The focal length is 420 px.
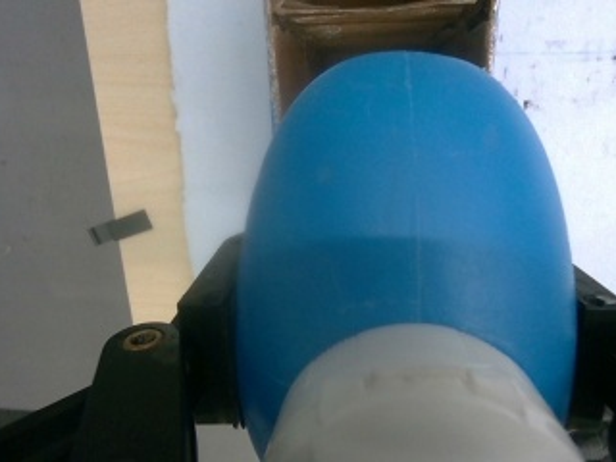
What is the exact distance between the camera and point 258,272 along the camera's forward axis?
0.075 meters

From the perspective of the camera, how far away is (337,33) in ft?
0.826

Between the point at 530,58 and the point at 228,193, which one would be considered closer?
the point at 530,58

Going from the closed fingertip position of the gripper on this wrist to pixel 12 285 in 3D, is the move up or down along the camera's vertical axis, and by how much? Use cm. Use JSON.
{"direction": "down", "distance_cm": 15.0}

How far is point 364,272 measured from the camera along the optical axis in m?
0.067

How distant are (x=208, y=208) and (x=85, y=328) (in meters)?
1.070

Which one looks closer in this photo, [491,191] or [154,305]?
[491,191]

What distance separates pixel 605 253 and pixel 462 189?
386mm

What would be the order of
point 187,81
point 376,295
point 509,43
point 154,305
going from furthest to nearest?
point 154,305
point 187,81
point 509,43
point 376,295

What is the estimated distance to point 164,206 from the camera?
426mm

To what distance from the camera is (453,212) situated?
0.223 ft

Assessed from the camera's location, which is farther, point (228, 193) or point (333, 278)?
point (228, 193)

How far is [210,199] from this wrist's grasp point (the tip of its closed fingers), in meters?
0.317

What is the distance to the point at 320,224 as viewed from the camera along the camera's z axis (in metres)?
0.071

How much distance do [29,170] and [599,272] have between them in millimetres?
1285

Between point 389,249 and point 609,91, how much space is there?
372mm

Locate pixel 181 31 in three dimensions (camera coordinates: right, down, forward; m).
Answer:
(-0.109, -0.173, 0.369)

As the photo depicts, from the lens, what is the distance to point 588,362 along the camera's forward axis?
74 mm

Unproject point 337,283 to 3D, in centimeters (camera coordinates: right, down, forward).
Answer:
(0.5, 0.9, 6.8)

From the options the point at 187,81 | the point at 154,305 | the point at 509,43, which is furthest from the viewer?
the point at 154,305

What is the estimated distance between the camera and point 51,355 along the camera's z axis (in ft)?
4.325

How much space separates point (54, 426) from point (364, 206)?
0.196 ft

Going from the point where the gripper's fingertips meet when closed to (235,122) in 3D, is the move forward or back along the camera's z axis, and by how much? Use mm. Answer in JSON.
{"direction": "forward", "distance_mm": 270}

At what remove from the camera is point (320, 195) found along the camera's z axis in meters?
0.072

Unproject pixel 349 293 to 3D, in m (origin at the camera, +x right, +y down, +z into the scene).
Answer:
(0.007, 0.010, 0.067)

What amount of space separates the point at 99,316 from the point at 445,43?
128.3 cm

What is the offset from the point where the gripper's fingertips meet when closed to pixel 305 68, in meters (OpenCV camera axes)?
(-0.019, -0.108, 0.146)
